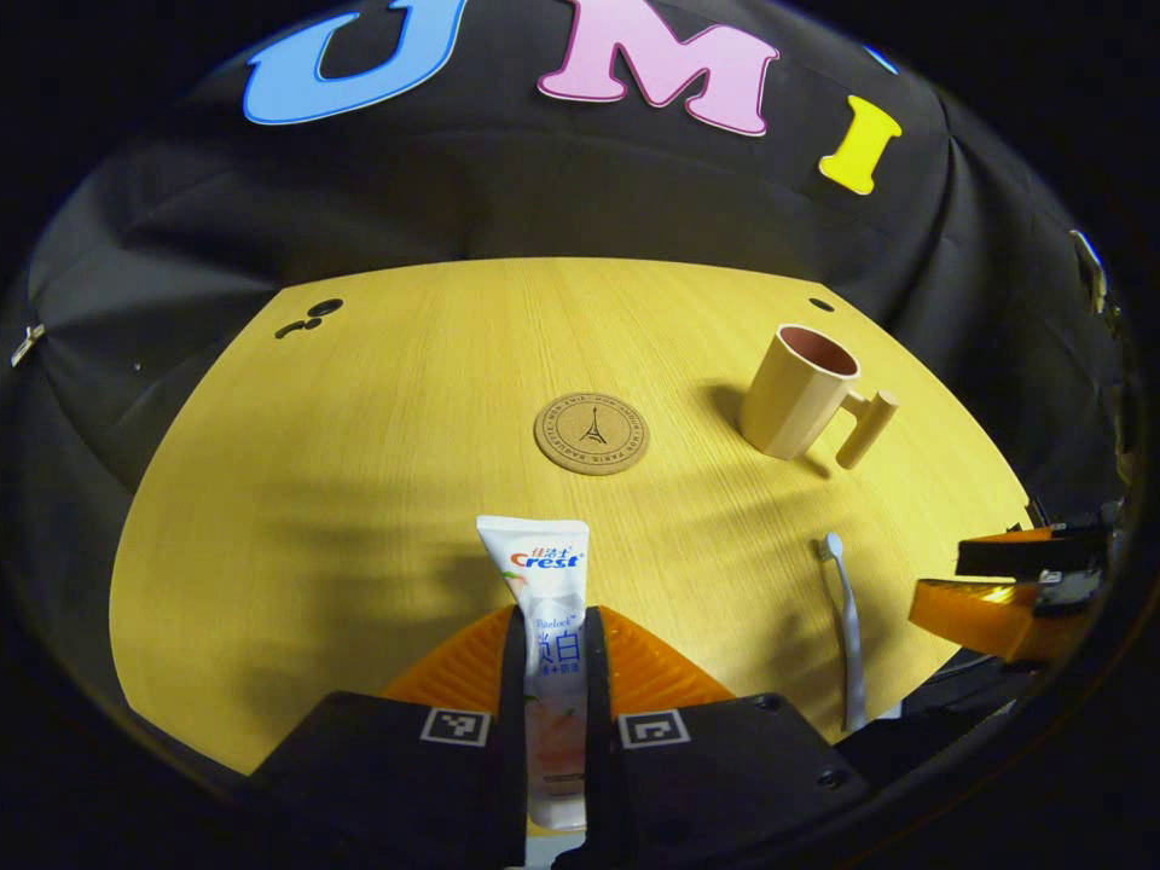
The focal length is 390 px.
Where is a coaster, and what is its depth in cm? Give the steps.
Position in the image: (591, 430)
Opposite edges: (535, 433), (648, 433)
Size in the image = 648 - 535 = 113 px
Real size ≈ 9.1 cm
Distance = focal length * real size / size in the image = 390 * 9.1 / 113 = 31.4 cm
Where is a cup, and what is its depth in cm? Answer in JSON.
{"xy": [811, 370], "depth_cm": 23.3}
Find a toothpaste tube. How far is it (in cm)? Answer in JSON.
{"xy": [538, 547], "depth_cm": 13.0}
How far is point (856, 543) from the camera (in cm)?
23.9
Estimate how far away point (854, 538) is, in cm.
24.2
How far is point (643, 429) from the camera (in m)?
0.312
